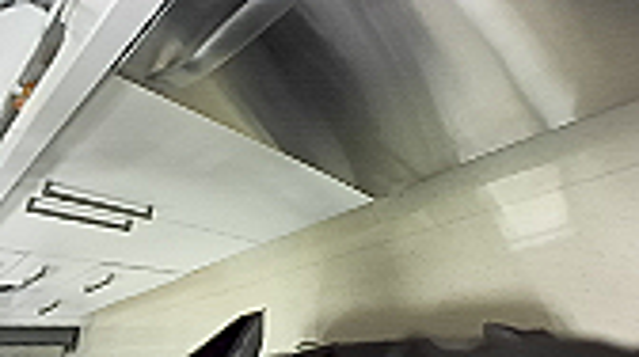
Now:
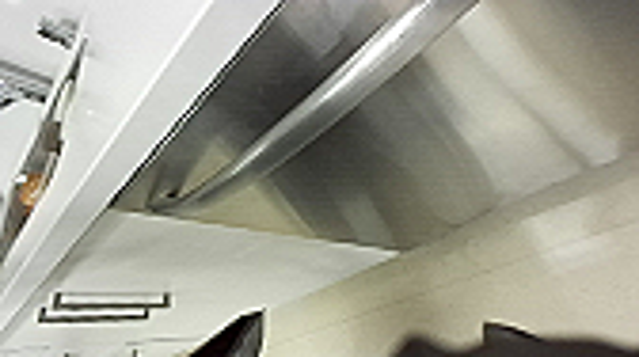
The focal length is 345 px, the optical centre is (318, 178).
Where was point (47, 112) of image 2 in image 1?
[50, 23]
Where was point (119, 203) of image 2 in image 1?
[125, 67]
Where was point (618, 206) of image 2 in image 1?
[568, 169]
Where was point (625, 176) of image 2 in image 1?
[579, 143]
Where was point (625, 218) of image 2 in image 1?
[573, 179]
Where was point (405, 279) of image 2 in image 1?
[373, 227]
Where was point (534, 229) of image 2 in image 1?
[494, 187]
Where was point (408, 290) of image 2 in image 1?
[375, 237]
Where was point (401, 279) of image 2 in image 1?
[369, 227]
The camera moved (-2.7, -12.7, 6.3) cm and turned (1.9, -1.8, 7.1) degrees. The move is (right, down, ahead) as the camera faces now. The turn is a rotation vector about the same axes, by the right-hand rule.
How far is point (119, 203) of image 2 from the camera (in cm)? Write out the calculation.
Same point in image 1: (125, 67)
Lens distortion: small
Corrected for the turn = (125, 67) rotated by (-1.9, 1.8, -7.1) degrees = (129, 105)
Shift in y = 105 - 203 = -98 px
Pixels from centre = 105 - 178 = -73 px
Depth = (focal length · move down - pixels from centre · move ahead) / shift = (345 · (-12.7) - (-73) · 6.3) / (-98) = (-4381.5 - (-459.9)) / (-98) = -3921.6 / (-98) = 40.0 cm
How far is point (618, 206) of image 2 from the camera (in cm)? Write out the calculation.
Same point in image 1: (568, 169)
Lens distortion: small
Corrected for the turn = (568, 169) rotated by (-1.9, 1.8, -7.1) degrees = (582, 148)
Shift in y = 148 - 206 = -58 px
Pixels from centre = 148 - 178 = -30 px
Depth = (focal length · move down - pixels from centre · move ahead) / shift = (345 · (-12.7) - (-30) · 6.3) / (-58) = (-4381.5 - (-189)) / (-58) = -4192.5 / (-58) = 72.3 cm
